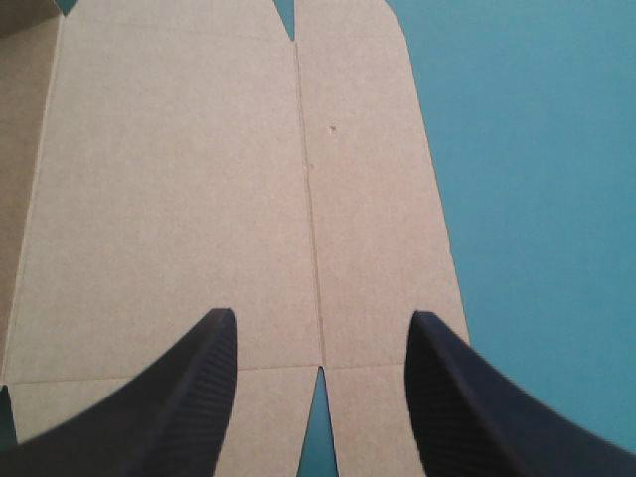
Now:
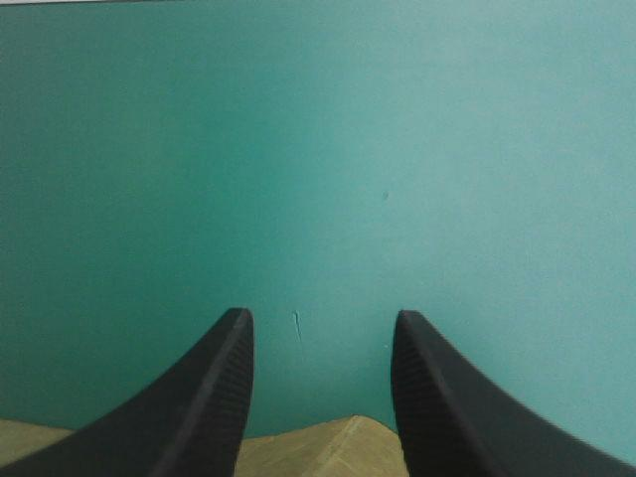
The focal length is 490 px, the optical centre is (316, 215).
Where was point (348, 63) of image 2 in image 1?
out of view
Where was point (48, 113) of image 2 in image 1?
out of view
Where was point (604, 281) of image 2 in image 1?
[489, 56]
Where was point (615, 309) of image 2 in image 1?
[495, 68]
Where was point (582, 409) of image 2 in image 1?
[479, 113]
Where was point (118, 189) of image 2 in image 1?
out of view
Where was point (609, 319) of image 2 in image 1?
[492, 73]
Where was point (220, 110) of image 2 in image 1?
out of view
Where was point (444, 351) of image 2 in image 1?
on the gripper
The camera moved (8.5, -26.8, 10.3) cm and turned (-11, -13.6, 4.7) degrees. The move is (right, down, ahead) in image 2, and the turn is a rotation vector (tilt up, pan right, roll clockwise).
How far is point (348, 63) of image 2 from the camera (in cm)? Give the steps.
In image 1: out of view, so can't triangulate
Depth by eye ≈ 31.9 cm
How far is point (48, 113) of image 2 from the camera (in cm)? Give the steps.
In image 1: out of view, so can't triangulate
Depth by eye ≈ 35.8 cm
